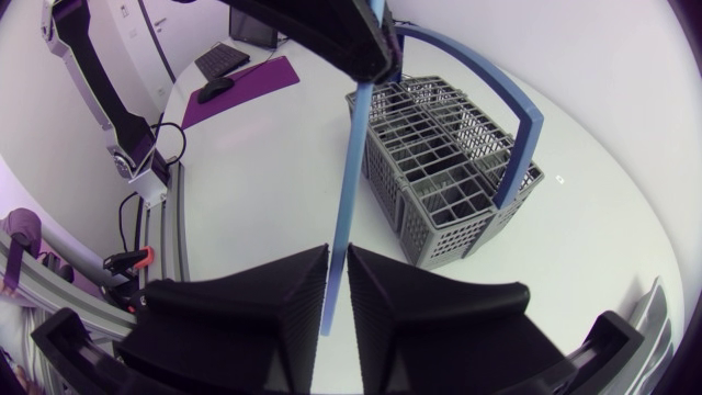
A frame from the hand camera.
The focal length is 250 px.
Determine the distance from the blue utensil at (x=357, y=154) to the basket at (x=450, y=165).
16.8 centimeters

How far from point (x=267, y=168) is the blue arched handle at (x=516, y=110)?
37.7 centimeters

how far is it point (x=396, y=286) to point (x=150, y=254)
37.7 centimeters

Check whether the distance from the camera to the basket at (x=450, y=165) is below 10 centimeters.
No

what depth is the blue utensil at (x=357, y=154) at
9.1 centimeters

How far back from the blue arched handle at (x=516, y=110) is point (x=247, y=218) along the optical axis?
22.6 centimeters

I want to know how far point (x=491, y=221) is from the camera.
19.2 centimeters

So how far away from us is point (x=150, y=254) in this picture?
27.9 centimeters

